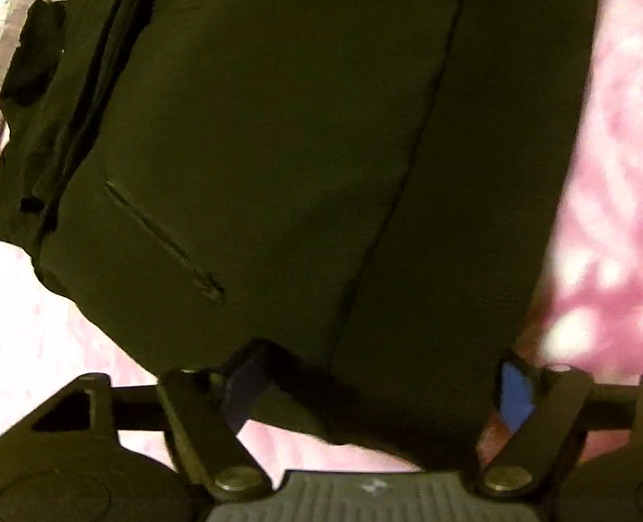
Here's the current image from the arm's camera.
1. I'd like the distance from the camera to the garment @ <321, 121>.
16.8 cm
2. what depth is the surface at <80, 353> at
31.0 cm
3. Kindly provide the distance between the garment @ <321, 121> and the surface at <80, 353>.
26.4 cm
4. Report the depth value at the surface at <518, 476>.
6.1 cm
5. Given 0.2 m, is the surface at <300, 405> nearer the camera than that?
Yes
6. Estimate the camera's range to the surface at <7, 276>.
42.6 cm
